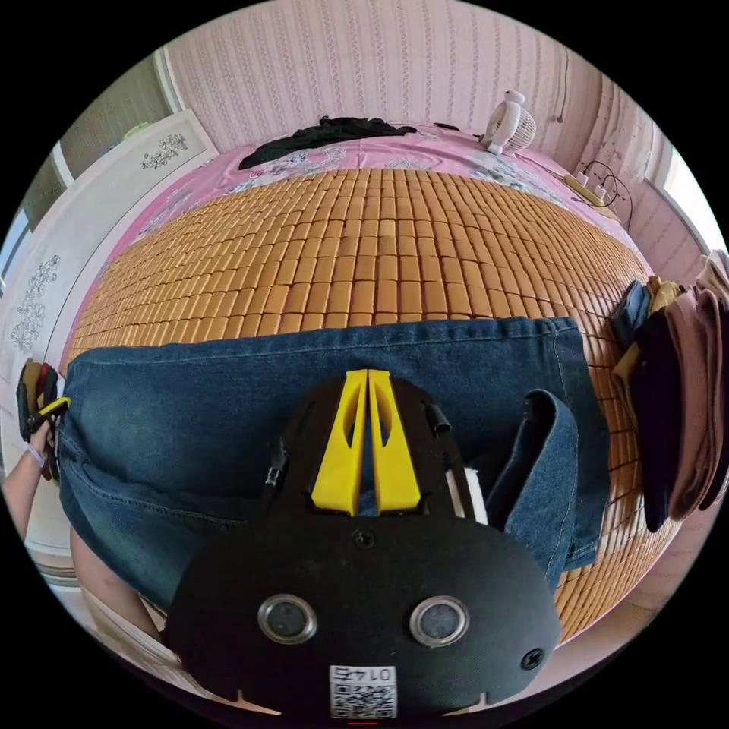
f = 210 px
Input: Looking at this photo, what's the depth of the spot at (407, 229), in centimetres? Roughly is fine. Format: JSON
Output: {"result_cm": 23}
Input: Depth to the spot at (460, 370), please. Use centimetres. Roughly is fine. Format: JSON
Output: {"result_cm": 16}
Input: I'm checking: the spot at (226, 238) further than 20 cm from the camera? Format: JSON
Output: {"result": true}
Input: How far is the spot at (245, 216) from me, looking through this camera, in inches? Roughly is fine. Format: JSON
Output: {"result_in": 11}
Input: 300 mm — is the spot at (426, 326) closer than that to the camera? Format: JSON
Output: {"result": true}
